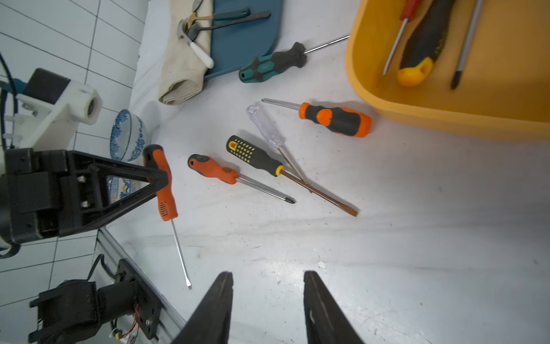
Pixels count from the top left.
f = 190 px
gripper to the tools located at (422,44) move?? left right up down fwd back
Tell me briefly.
5.0 in to the right, 4.1 in up and 4.9 in forward, relative to the hand.
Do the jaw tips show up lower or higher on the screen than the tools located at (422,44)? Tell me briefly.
In the shot, the jaw tips appear lower than the tools located at (422,44).
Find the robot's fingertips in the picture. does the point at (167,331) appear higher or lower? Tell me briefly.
The point at (167,331) is lower in the picture.
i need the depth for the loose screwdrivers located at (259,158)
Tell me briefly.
Approximately 9.8 in.
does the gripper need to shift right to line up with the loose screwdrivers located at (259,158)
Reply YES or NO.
NO.
